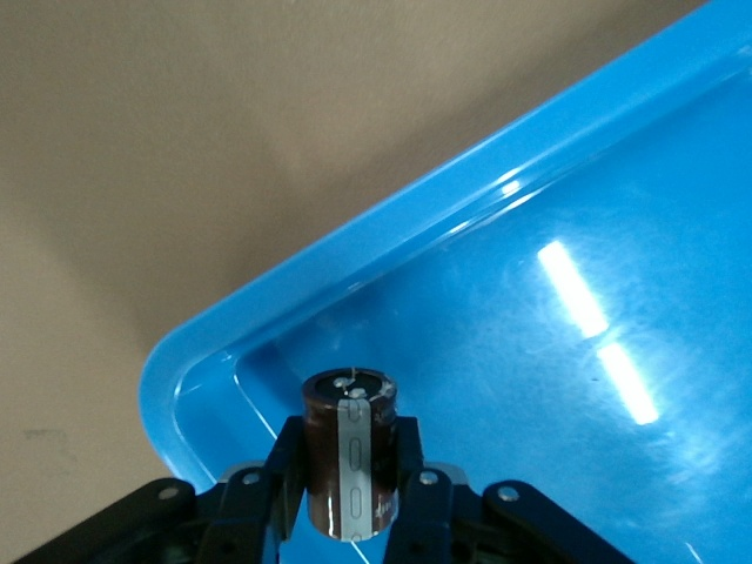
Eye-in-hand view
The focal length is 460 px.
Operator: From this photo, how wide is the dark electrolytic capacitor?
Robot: 2.5cm.
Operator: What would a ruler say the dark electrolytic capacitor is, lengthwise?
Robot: 5.1cm.
